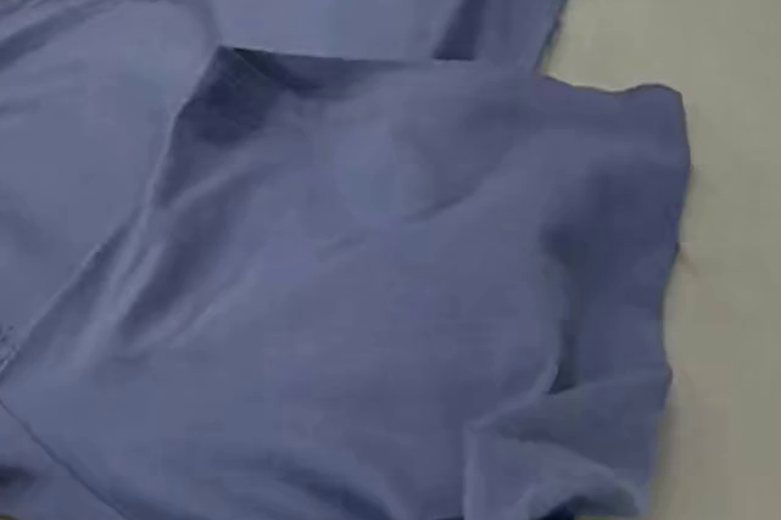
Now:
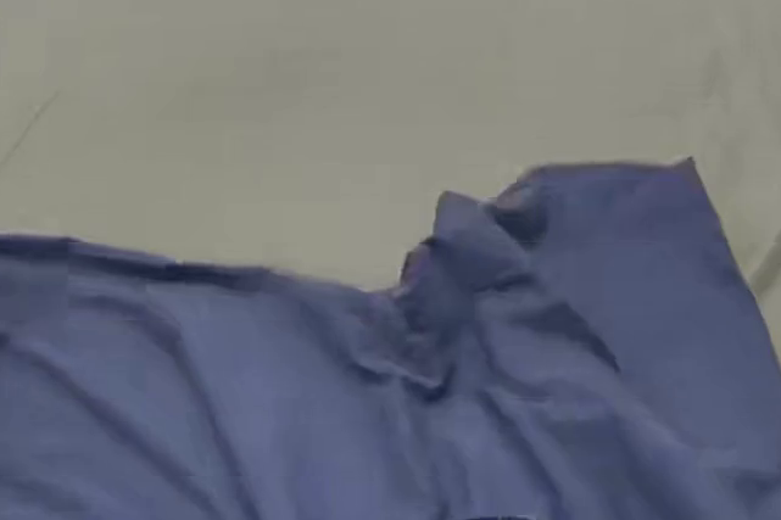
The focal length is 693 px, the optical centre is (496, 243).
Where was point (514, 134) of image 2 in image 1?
out of view
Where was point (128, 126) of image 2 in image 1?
out of view
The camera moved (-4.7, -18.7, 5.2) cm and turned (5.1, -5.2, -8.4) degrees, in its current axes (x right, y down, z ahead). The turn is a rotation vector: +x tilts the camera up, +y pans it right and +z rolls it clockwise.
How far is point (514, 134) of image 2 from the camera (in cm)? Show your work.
Same point in image 1: out of view, so can't triangulate
Depth ≈ 46.4 cm
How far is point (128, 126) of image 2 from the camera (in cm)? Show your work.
Same point in image 1: out of view, so can't triangulate
Depth ≈ 54.8 cm
